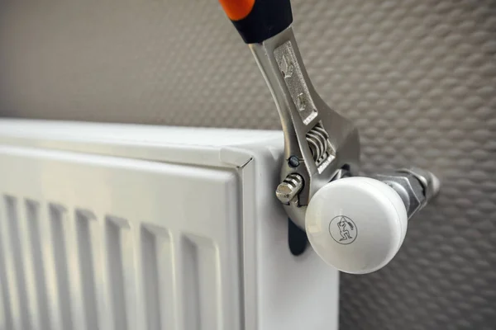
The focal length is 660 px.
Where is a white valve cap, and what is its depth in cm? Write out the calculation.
Location: (356, 223)
Opposite edges: (305, 220), (406, 228)
Size in pixels = √((406 − 305)² + (228 − 220)²) = 101 px
Physical size ≈ 4.2 cm
Distance from the camera = focal length × physical size / size in pixels = 660 × 4.2 / 101 = 27.4 cm
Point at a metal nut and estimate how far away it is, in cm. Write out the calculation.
Location: (406, 190)
Opposite edges: (389, 173), (422, 206)
Size in pixels = √((422 − 389)² + (206 − 173)²) = 47 px
Physical size ≈ 2.2 cm
Distance from the camera = focal length × physical size / size in pixels = 660 × 2.2 / 47 = 30.9 cm
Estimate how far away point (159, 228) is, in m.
0.33
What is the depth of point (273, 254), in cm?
30.9
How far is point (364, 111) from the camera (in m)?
0.38
